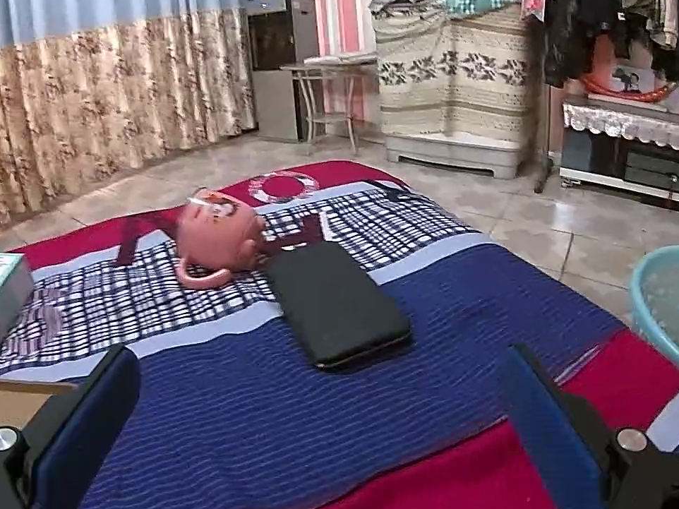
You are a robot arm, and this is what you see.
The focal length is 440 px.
**Question:** Any idea how wide the black case is?
[A] 38.1 cm
[B] 17.5 cm
[C] 8.1 cm
[D] 3.7 cm
**Answer:** [C] 8.1 cm

**Question:** Any idea how wide the pink teapot is?
[A] 8.4 cm
[B] 4.7 cm
**Answer:** [A] 8.4 cm

**Question:** Which of the pink teapot and the black case is at the front, depth-wise?
[A] the pink teapot
[B] the black case
**Answer:** [B] the black case

